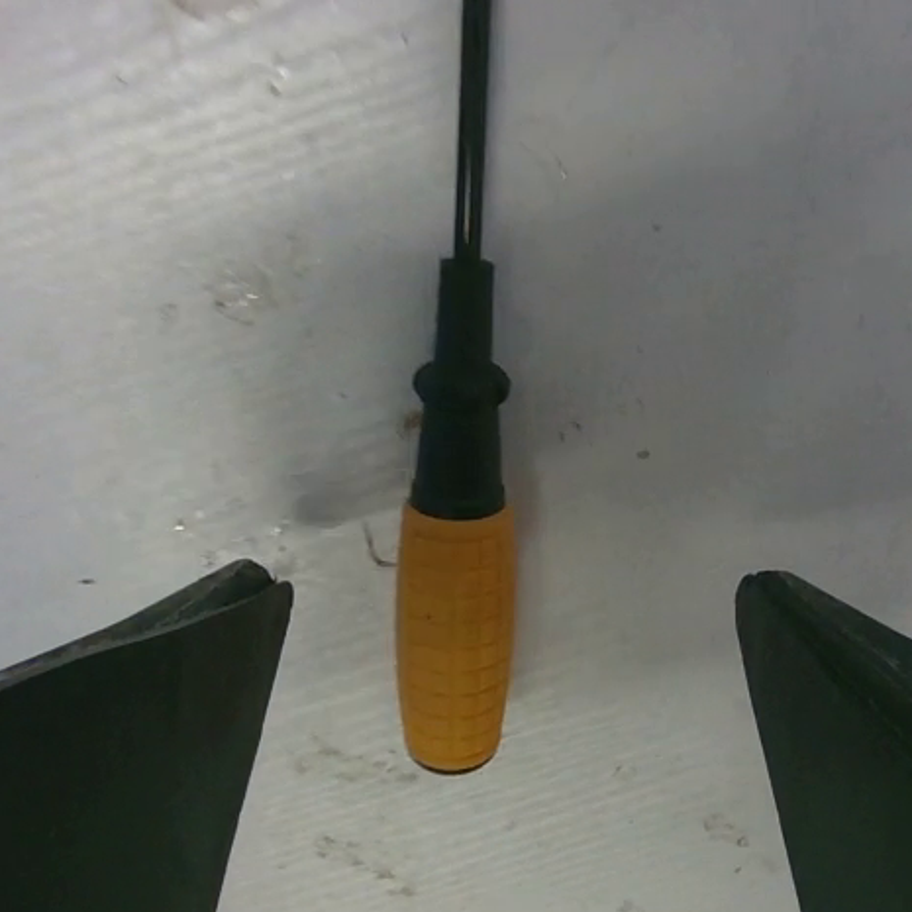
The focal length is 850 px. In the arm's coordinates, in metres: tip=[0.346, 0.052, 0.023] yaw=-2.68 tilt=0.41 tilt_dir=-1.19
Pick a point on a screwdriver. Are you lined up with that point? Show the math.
Screwdriver: at (456, 628)
Going straight down, the gripper lands at: (505, 573)
Error right in the image ≈ -0.008 m
Error up in the image ≈ -0.008 m
Image right, in the arm's axes = (cos(yaw), sin(yaw)) = (cos(-2.68), sin(-2.68)) = (-0.895, -0.445)
Image up, in the arm's axes = (-sin(yaw), cos(yaw)) = (0.445, -0.895)
Move = error right × image right + error up × image up = -0.008 × (-0.895, -0.445) + (-0.008) × (0.445, -0.895) = (0.004, 0.011) m
Goal = tip + move = (0.346, 0.052) + (0.004, 0.011) = (0.350, 0.063) m
Distance to move = √(0.004² + 0.011²) = 0.012 m
Lined up (within 0.02 m)? 0.012 < 0.02, so yes
